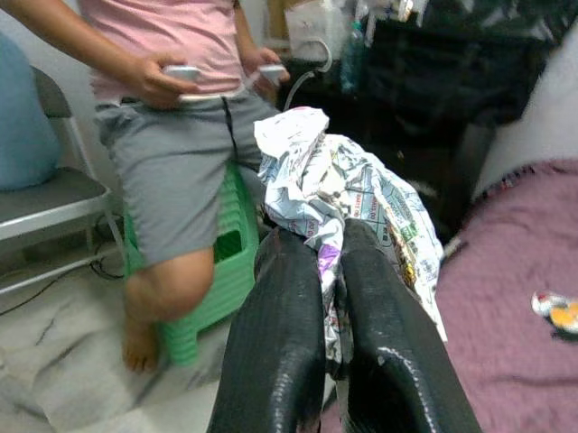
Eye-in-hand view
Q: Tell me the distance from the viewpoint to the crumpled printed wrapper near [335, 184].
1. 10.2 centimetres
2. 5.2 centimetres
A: 1. 10.2 centimetres
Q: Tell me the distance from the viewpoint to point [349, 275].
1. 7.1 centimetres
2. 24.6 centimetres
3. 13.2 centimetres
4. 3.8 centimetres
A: 1. 7.1 centimetres
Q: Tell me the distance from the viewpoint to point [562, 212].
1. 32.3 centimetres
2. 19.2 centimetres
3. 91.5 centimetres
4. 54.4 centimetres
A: 3. 91.5 centimetres
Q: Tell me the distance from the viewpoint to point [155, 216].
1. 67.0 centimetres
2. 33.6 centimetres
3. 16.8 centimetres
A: 1. 67.0 centimetres
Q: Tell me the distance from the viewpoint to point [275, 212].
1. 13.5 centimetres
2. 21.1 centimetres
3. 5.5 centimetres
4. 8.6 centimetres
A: 4. 8.6 centimetres
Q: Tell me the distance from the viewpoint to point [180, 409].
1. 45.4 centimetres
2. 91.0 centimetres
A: 2. 91.0 centimetres
